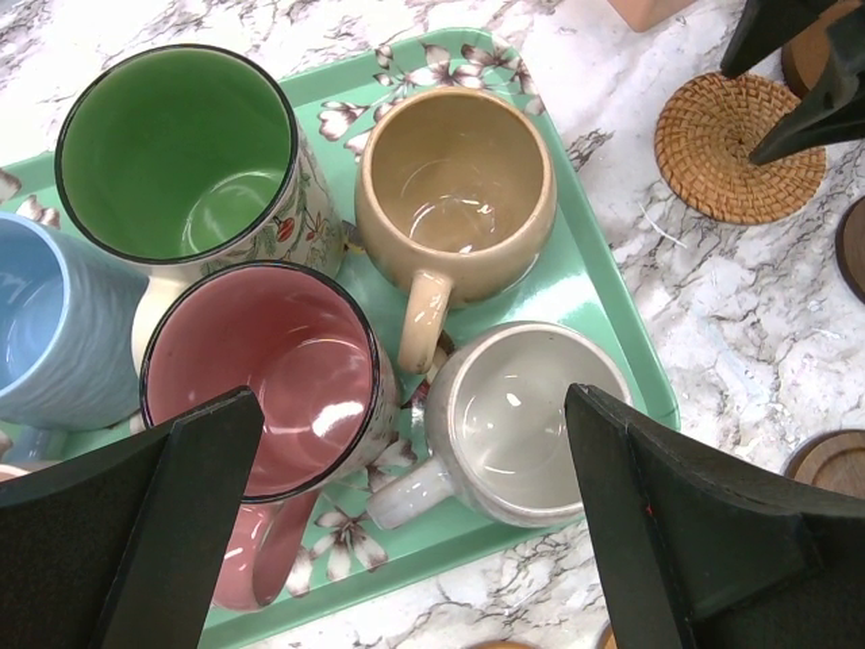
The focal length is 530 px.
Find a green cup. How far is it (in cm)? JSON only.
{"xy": [187, 172], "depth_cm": 28.7}
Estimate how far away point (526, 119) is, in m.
0.242
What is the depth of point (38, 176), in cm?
33.0
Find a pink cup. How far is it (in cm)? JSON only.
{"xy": [275, 327], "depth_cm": 26.7}
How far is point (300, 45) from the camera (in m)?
0.360
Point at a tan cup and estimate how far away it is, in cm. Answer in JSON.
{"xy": [454, 196], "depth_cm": 31.1}
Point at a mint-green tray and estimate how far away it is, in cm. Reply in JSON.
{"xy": [575, 290], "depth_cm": 31.6}
